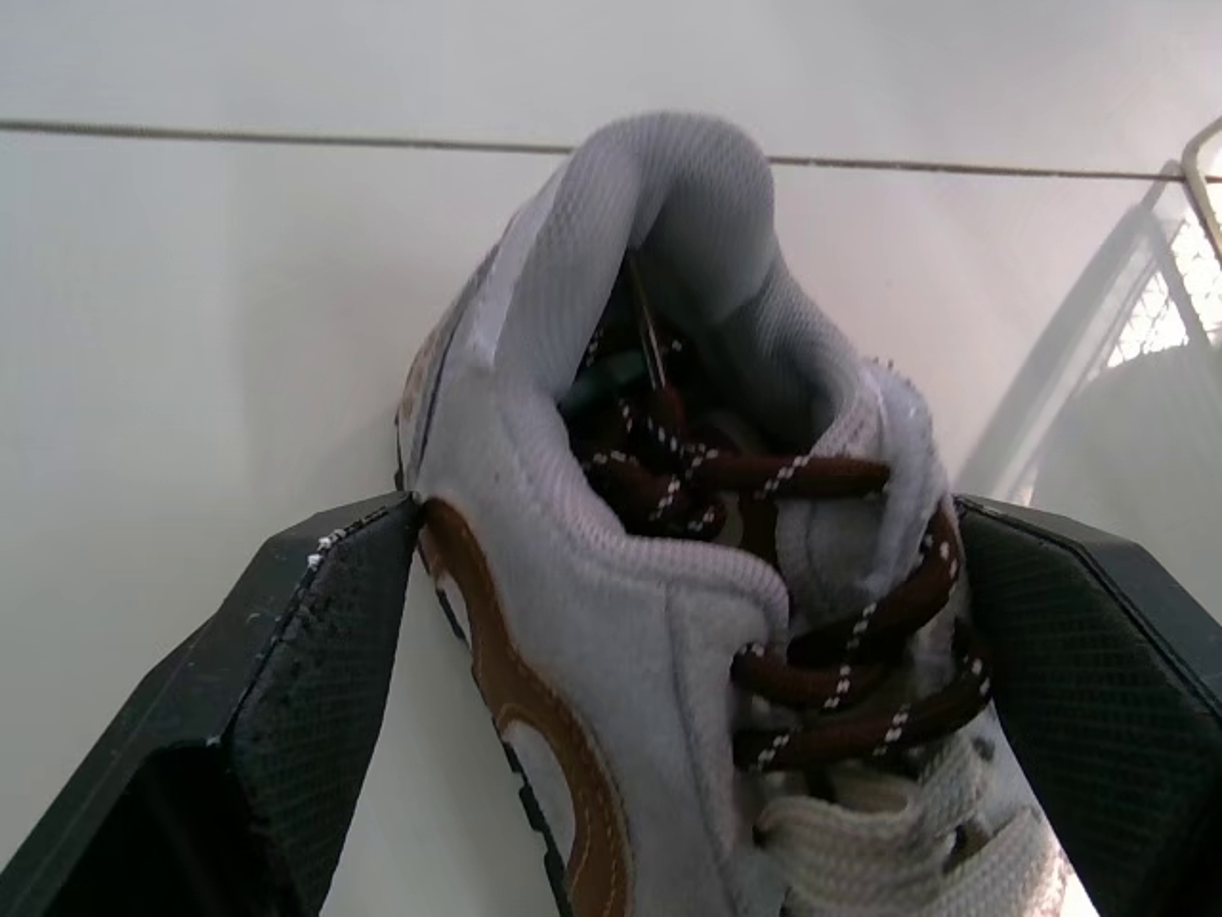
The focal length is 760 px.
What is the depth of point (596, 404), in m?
0.101
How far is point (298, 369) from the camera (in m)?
0.138
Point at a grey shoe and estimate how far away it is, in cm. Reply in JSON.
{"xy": [694, 558], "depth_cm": 7.9}
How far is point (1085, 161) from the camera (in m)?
0.239
